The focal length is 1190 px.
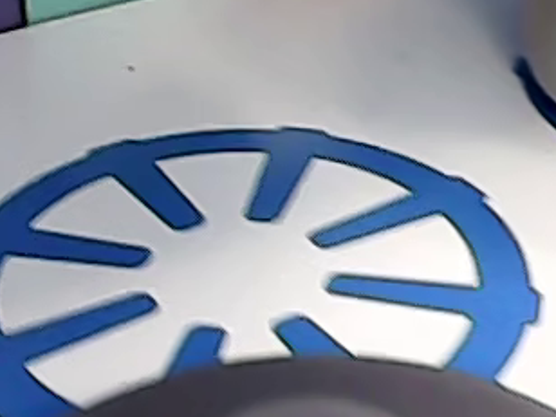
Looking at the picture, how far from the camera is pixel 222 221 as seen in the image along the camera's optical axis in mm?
246

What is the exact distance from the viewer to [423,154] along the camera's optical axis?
26.9cm

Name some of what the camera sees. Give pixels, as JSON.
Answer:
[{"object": "blue burner ring", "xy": [15, 295]}]

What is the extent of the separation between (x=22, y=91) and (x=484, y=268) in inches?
5.18

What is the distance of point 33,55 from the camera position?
31.8cm

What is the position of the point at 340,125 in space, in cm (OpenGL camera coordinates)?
(1.5, 2.0, -28.2)

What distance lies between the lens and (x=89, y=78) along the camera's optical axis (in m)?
0.305

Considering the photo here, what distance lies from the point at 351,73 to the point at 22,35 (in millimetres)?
92

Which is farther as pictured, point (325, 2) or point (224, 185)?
point (325, 2)

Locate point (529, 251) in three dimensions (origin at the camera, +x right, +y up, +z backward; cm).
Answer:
(5.0, -0.9, -23.5)

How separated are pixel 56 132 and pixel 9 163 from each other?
0.016 m

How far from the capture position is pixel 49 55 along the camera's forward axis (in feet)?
1.042

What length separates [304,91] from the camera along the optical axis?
0.298 meters

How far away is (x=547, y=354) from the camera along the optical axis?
0.206 m

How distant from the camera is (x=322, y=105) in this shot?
292 mm

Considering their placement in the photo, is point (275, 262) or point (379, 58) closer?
point (275, 262)

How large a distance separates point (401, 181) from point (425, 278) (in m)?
0.037
